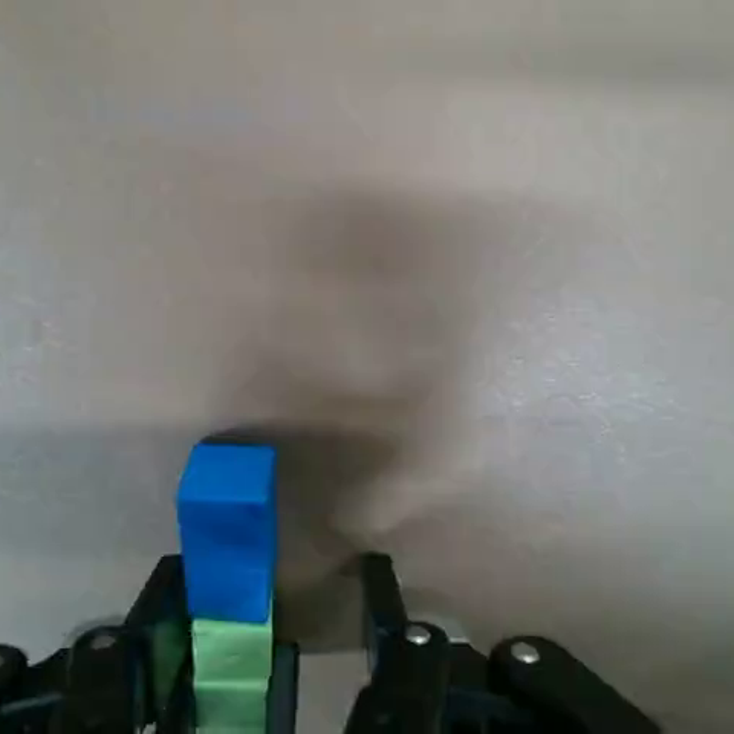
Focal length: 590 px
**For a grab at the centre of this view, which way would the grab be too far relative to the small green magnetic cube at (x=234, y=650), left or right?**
right

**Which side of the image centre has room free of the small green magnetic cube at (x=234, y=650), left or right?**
right

